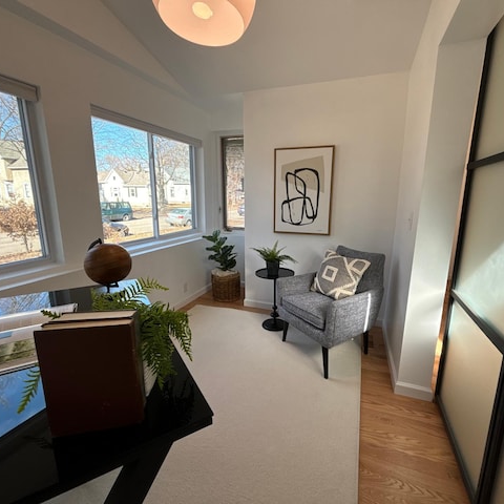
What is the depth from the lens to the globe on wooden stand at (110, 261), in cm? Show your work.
Opposite edges: (87, 250), (127, 276)
Physical size across the line of sight: about 20.5 cm
Size in pixels = sqrt((127 - 87)^2 + (276 - 250)^2) = 48 px
Focal length: about 260 px
Distance = focal length * physical size / size in pixels = 260 * 20.5 / 48 = 111.0 cm
